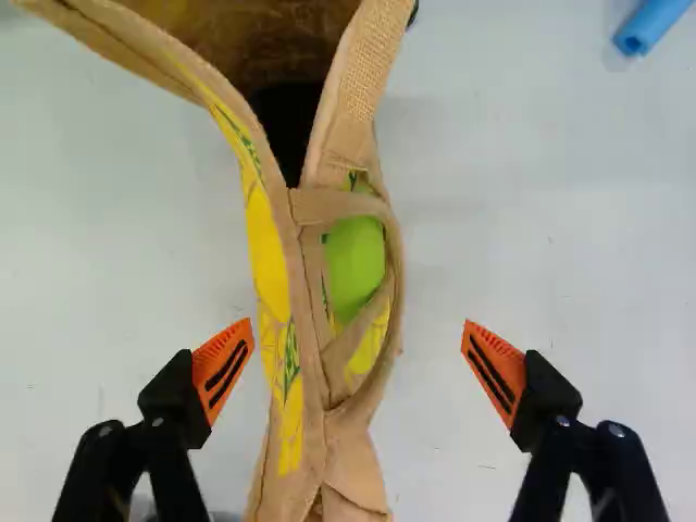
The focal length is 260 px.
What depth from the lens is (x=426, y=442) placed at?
1.639 feet

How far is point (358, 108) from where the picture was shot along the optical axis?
0.468ft

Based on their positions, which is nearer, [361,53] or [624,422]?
[361,53]

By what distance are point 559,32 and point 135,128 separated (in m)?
0.682

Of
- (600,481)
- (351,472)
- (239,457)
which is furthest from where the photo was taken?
(239,457)

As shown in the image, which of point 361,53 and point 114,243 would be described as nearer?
point 361,53

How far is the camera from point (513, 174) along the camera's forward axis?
42.9 centimetres

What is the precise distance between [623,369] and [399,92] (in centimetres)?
66.9

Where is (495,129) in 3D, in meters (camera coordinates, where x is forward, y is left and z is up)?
(0.416, -0.226, 0.227)

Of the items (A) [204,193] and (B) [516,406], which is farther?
(A) [204,193]

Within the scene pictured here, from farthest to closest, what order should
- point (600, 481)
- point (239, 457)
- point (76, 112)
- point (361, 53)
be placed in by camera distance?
point (239, 457) → point (76, 112) → point (361, 53) → point (600, 481)

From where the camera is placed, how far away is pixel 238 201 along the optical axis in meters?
0.412

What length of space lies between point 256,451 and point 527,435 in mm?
526

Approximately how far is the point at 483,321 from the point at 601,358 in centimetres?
26.1

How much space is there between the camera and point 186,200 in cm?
40.8

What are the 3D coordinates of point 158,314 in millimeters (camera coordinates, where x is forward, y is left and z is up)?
(433, 331, -75)

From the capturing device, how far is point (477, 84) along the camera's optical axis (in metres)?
0.404

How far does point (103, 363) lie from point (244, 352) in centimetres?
47.0

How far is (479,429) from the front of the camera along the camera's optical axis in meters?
0.501

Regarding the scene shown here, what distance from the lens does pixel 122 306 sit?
1.405ft

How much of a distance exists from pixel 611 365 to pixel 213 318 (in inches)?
29.66

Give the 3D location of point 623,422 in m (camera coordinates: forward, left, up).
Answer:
(0.517, -0.560, -0.318)

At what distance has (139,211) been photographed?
0.407 meters
